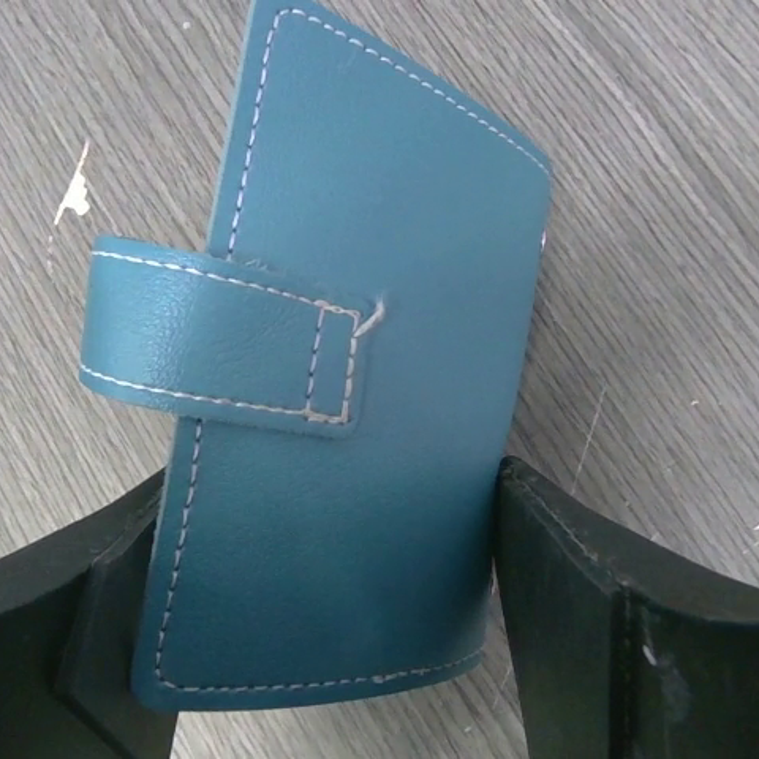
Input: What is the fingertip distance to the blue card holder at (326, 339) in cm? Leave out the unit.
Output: 5.4
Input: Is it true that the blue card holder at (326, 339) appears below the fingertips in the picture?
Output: no
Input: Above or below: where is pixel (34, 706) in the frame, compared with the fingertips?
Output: below
